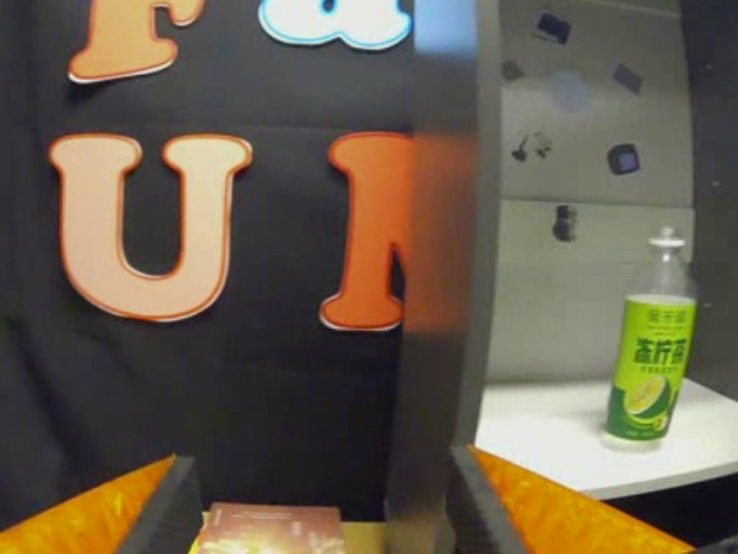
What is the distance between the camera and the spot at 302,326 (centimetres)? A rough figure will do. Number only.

75

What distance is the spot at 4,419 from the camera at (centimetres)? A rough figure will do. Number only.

74

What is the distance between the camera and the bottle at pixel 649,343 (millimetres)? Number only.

408

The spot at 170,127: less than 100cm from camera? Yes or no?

yes

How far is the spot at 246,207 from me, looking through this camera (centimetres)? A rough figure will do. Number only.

72

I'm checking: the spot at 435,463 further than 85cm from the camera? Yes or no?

no

